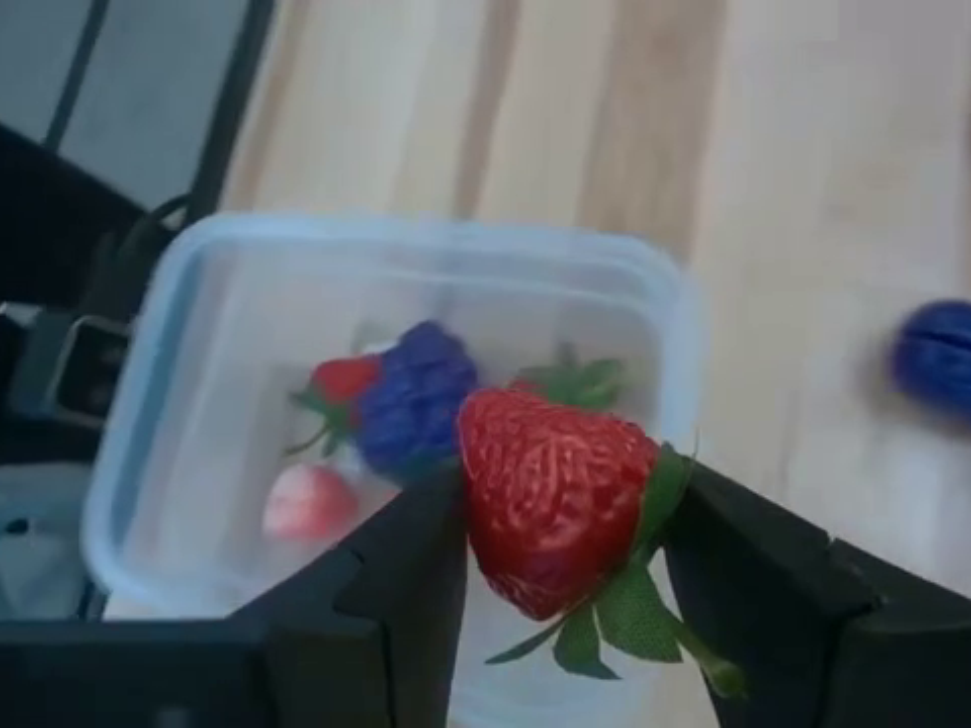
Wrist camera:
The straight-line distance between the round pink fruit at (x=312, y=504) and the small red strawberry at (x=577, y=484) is 19.1 cm.
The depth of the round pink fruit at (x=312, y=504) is 25.0 cm.
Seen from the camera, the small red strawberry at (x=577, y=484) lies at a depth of 8.2 cm.
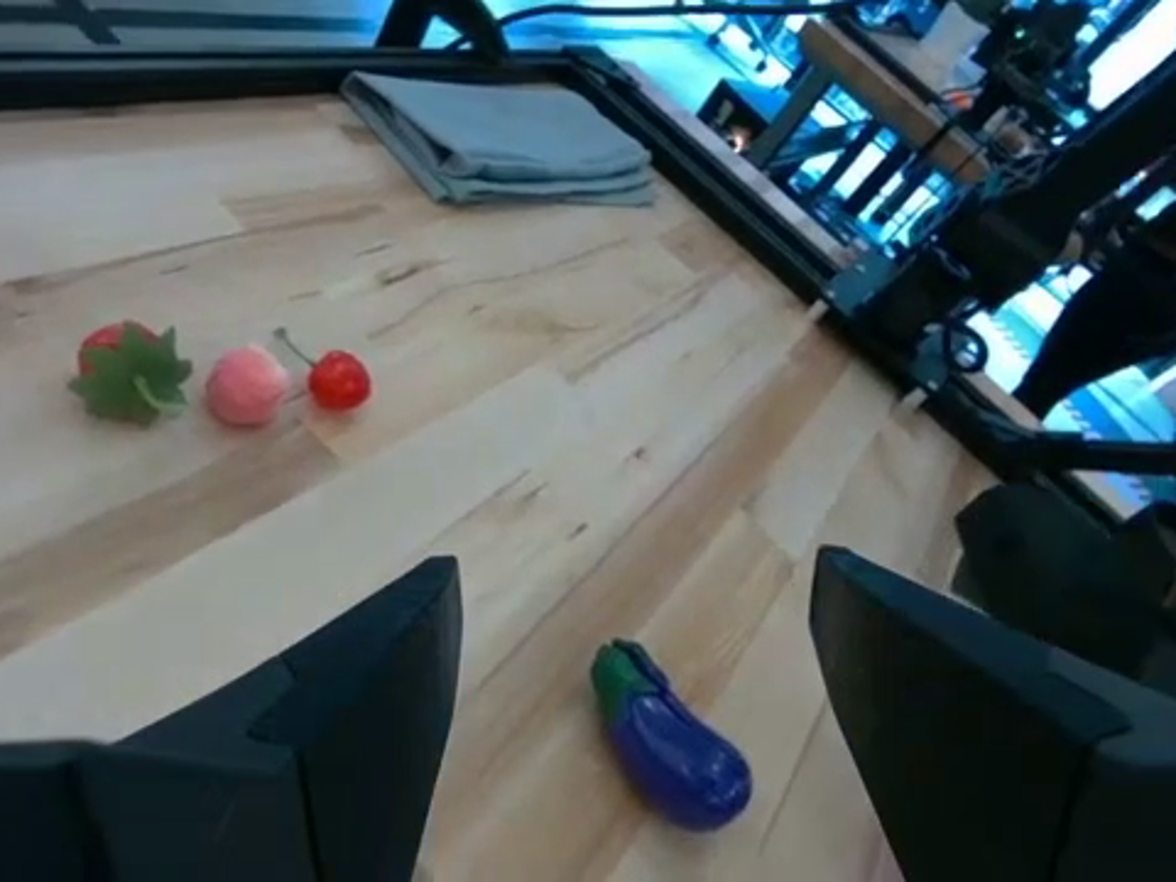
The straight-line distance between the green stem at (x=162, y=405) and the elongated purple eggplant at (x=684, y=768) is 22.2 cm.
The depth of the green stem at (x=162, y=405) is 27.6 cm.
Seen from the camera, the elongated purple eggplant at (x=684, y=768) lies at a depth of 27.7 cm.
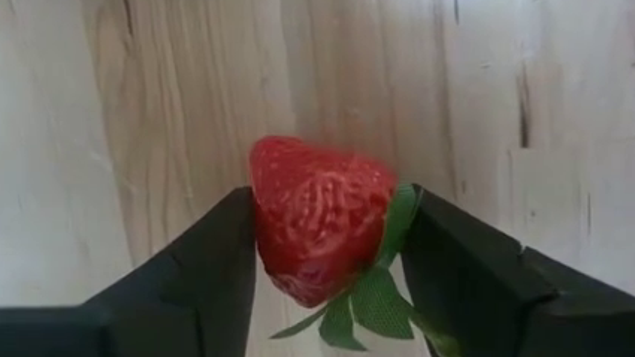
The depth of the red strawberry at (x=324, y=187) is 8.4 cm.
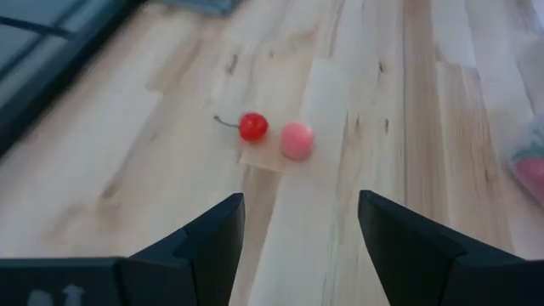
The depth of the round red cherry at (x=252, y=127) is 22.9 cm.
